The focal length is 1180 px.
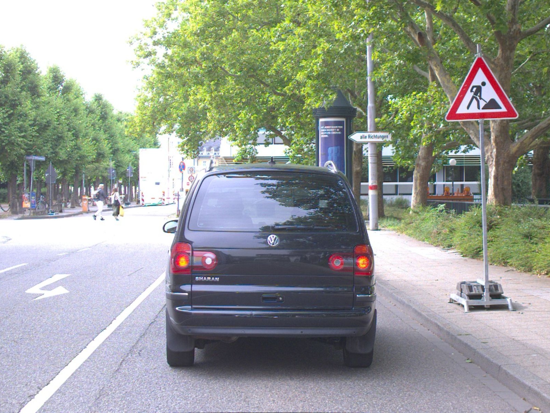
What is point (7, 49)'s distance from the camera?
63662mm

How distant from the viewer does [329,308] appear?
8.86m

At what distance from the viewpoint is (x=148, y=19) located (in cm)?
4678

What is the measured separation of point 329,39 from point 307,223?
3152 centimetres

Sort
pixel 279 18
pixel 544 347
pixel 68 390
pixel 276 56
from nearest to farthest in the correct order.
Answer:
pixel 68 390 < pixel 544 347 < pixel 279 18 < pixel 276 56

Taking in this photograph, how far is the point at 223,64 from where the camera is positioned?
150 ft

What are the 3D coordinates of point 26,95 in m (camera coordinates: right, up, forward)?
(-13.45, 5.99, 63.63)

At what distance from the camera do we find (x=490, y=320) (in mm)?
13069

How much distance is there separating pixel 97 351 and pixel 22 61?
5564 centimetres

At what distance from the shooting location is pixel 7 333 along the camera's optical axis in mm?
12118

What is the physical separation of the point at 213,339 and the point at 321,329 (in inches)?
31.9

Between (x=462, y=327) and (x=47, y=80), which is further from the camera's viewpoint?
(x=47, y=80)

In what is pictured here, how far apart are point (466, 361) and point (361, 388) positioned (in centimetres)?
196

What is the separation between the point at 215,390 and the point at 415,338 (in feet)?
12.4

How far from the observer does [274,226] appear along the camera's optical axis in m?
8.85

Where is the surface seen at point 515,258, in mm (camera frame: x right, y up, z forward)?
(4267, -918, 20998)

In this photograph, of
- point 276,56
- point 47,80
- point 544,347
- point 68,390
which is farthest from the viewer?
point 47,80

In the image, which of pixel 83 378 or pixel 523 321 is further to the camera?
pixel 523 321

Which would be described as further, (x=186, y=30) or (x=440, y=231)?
(x=186, y=30)

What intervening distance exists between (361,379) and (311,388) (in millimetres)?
670

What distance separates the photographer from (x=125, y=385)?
908 cm

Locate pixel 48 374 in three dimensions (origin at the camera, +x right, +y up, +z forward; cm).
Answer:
(-182, -135, 948)

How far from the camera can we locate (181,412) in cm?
810
